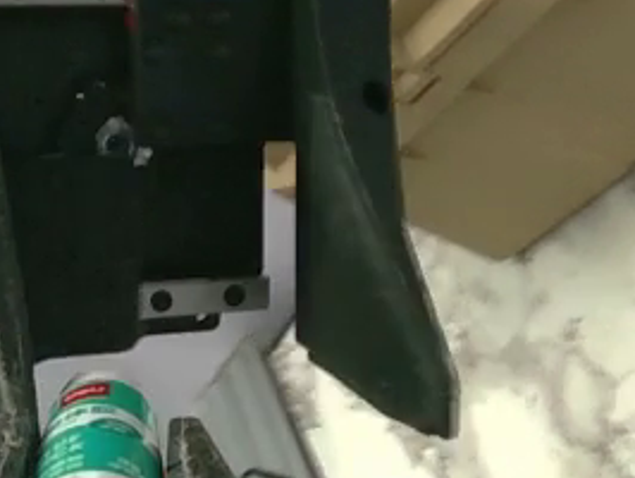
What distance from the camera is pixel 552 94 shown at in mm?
537

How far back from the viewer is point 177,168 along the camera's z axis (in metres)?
0.246

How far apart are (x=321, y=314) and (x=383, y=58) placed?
0.200 feet

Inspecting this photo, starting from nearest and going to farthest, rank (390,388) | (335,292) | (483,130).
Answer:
1. (390,388)
2. (335,292)
3. (483,130)

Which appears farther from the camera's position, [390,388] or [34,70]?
[34,70]

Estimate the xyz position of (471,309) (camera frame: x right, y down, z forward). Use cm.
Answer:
(10.3, 4.9, 67.1)

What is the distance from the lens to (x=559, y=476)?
555mm

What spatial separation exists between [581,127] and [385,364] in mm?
402

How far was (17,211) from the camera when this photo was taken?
0.722ft

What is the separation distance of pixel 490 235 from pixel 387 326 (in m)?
0.445

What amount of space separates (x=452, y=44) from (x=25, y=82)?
11.58 inches

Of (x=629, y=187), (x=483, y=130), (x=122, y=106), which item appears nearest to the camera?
(x=122, y=106)

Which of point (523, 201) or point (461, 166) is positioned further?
point (523, 201)

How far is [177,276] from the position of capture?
0.250 meters

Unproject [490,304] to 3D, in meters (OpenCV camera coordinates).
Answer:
(0.114, 0.045, 0.657)

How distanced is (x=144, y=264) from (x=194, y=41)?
0.059 m

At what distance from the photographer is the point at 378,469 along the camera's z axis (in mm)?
681

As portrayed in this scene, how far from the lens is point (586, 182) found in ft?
1.972

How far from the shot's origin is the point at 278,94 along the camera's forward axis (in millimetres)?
241

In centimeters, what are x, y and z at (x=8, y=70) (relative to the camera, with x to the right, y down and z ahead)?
(-7.5, -4.2, 22.3)

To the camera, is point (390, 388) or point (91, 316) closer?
point (390, 388)

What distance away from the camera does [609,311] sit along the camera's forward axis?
22.68 inches

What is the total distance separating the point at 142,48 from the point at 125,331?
70mm
